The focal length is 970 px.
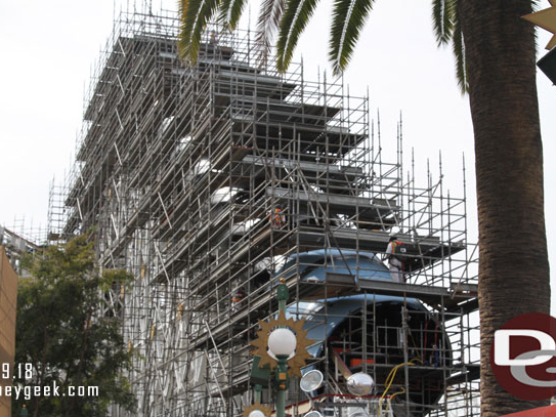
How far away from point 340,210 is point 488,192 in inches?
642

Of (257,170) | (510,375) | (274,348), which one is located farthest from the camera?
(257,170)

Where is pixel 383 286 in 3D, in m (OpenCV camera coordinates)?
(2.58, 1.90, 23.68)

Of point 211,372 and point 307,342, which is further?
point 211,372

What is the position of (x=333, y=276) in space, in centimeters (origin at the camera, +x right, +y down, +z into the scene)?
(132, 161, 2313)

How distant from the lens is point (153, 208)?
126 ft

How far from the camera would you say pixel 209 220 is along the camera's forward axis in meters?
29.7

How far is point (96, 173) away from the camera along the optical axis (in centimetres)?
4942

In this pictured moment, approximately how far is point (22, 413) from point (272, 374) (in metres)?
12.5

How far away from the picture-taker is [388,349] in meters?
25.5

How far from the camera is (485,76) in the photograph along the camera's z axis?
11.2 m

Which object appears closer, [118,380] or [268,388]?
[268,388]

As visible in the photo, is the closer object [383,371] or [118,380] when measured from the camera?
[383,371]

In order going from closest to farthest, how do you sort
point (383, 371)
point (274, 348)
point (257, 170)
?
point (274, 348) → point (383, 371) → point (257, 170)

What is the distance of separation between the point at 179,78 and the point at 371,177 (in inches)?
474

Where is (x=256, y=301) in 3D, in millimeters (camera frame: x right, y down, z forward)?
(-566, 2451, 25484)

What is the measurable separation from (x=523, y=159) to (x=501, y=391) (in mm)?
2571

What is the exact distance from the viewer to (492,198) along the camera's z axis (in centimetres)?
1079

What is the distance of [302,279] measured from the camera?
2400cm

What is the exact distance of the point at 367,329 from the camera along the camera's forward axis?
2544 centimetres

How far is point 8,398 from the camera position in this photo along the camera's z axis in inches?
884

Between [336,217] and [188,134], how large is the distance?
333 inches

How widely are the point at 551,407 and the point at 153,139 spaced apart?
112 feet
